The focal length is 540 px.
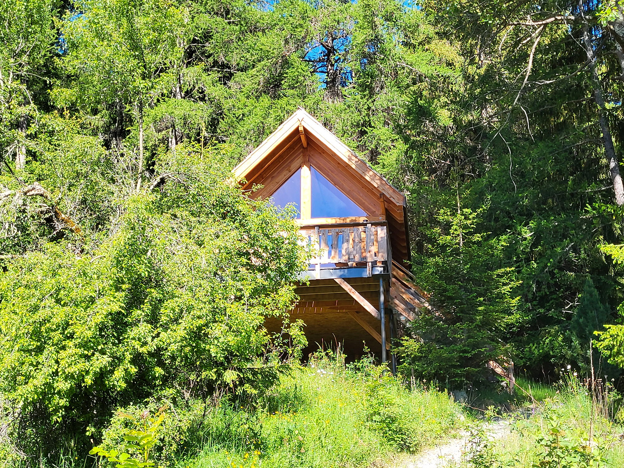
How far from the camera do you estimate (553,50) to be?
544 inches

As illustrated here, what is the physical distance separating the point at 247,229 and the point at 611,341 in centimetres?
571

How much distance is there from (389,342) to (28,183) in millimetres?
9704

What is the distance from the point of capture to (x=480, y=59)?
39.6ft

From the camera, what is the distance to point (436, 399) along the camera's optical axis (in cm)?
927

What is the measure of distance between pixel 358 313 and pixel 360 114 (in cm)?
1026

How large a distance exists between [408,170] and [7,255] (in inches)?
575

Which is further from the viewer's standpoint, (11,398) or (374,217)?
(374,217)

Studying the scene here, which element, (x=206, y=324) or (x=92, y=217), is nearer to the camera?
(x=206, y=324)

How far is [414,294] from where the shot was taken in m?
13.7

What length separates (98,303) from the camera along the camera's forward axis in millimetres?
5777

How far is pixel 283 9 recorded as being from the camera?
918 inches

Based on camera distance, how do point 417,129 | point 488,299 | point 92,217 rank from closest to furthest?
1. point 92,217
2. point 488,299
3. point 417,129

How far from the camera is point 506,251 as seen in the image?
49.6ft

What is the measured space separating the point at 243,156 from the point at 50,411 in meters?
15.3

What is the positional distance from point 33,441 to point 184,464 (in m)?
1.84

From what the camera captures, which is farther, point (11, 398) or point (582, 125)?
point (582, 125)

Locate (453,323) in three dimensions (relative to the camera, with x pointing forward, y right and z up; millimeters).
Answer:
(11492, 3002, -1892)

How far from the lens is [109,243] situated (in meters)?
6.37

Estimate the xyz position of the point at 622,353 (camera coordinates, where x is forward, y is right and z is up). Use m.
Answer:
(8.07, 4.62, -1.78)

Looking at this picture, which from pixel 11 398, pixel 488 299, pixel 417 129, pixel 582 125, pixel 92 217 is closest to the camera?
pixel 11 398

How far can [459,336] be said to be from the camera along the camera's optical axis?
10.8 meters

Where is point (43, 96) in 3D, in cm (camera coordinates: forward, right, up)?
(2153, -1066, 544)
